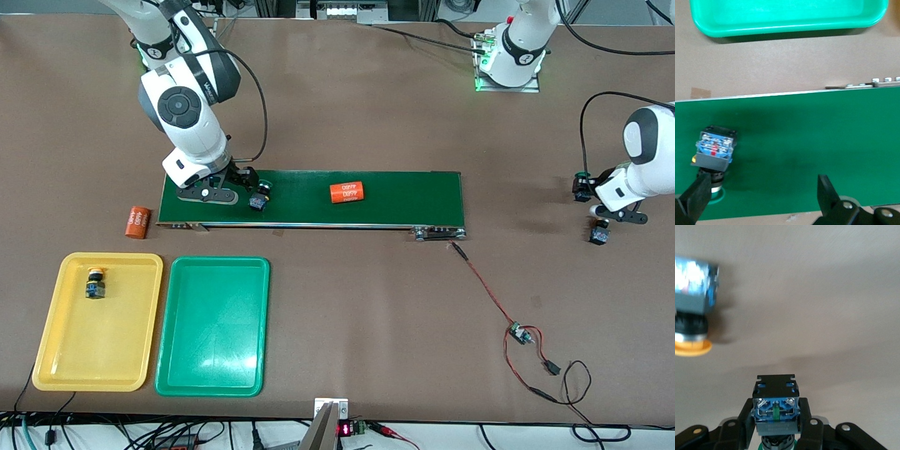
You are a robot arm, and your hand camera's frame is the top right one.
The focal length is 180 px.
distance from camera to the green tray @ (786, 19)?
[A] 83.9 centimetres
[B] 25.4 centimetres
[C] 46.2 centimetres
[B]
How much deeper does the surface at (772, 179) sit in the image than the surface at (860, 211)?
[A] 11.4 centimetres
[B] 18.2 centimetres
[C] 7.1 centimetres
[A]
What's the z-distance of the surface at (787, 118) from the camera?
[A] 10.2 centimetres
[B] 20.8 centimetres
[B]
